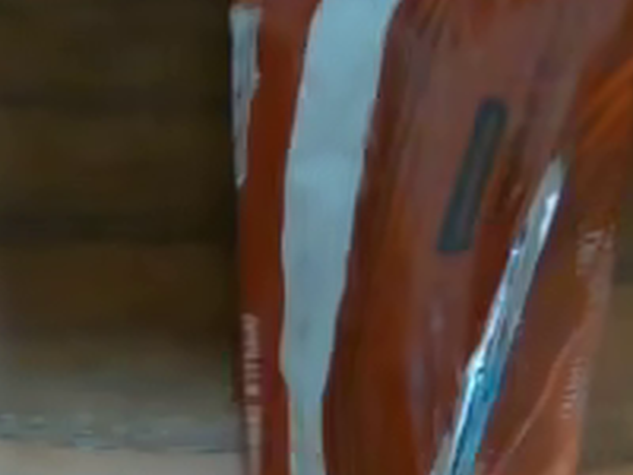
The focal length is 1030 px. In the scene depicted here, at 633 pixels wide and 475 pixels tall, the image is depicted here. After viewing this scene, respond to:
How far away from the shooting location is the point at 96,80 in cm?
11.5

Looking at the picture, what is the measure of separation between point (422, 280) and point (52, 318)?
0.042 m

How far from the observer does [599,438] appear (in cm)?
13.4

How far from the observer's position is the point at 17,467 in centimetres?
11.8

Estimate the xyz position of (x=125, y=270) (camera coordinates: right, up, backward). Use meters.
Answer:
(-0.022, -0.004, -0.118)

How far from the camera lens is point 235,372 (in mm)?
122

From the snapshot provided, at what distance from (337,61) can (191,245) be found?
2.7 centimetres

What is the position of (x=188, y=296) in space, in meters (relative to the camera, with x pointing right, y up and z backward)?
(-0.015, -0.007, -0.120)

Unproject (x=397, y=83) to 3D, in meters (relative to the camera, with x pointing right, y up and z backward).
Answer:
(0.009, 0.017, -0.114)

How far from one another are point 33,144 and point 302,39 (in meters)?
0.031

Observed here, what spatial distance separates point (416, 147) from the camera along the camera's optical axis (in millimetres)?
115

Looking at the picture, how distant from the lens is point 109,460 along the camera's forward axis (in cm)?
12.0

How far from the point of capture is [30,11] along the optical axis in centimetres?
11.3

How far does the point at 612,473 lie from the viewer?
135 mm

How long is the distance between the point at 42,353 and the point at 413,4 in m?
0.057

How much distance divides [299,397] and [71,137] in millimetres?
39

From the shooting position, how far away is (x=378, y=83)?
11.4 cm

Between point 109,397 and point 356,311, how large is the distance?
1.20 inches
